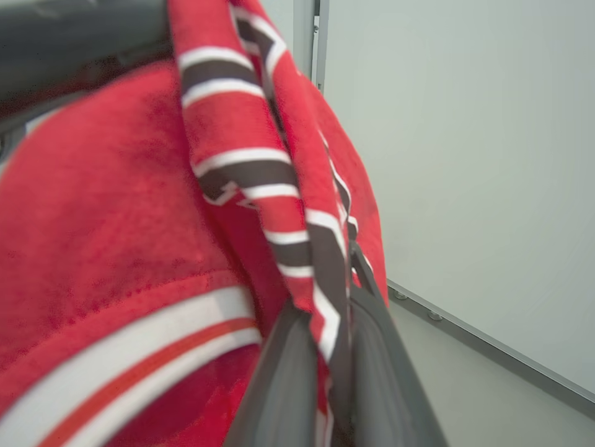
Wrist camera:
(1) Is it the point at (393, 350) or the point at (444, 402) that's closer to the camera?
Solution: the point at (393, 350)
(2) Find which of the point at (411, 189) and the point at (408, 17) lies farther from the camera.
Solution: the point at (411, 189)
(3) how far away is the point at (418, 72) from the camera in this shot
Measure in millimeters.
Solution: 524 mm
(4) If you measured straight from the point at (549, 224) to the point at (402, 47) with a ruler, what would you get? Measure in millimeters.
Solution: 396 mm
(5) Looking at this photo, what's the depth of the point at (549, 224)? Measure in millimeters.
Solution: 461 mm
